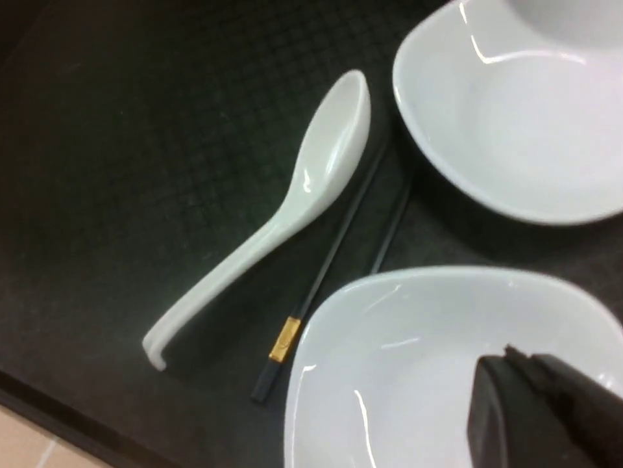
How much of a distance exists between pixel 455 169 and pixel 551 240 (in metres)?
0.055

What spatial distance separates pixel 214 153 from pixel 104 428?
0.477 ft

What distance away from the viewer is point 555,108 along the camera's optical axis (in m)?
0.290

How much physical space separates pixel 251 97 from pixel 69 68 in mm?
117

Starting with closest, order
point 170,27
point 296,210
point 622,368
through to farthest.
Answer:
point 622,368 → point 296,210 → point 170,27

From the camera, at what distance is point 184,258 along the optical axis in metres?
0.291

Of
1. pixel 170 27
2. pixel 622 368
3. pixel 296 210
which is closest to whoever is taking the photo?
pixel 622 368

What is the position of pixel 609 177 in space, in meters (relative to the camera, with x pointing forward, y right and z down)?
(0.256, 0.127, -0.024)

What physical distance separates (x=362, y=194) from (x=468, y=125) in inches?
2.42

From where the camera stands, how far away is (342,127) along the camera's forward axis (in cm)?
28.0

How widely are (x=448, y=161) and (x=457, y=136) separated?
0.028m

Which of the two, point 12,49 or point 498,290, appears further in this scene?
point 12,49

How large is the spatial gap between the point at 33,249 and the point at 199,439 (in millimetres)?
136

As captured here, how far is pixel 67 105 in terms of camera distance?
340 mm

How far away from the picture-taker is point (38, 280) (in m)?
0.298

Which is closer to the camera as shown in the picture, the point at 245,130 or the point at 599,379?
the point at 599,379

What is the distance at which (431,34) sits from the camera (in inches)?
11.36

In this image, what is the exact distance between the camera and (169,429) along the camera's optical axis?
258 millimetres

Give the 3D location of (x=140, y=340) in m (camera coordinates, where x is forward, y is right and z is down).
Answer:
(0.277, -0.081, 0.051)

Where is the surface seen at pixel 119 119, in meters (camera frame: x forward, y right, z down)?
(0.330, -0.108, -0.064)

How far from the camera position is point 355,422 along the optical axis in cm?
24.1

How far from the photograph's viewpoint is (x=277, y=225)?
266 millimetres

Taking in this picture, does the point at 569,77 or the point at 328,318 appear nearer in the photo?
the point at 328,318
